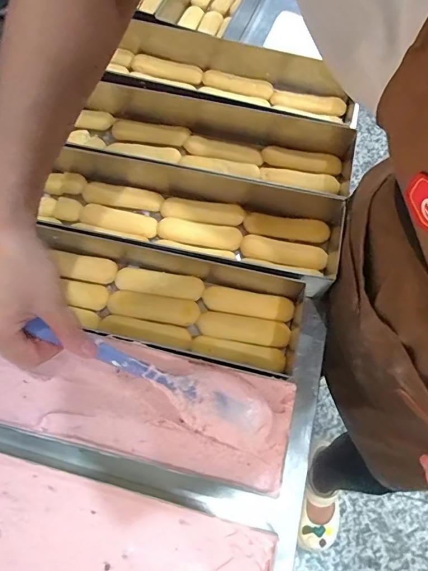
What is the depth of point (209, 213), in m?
0.461
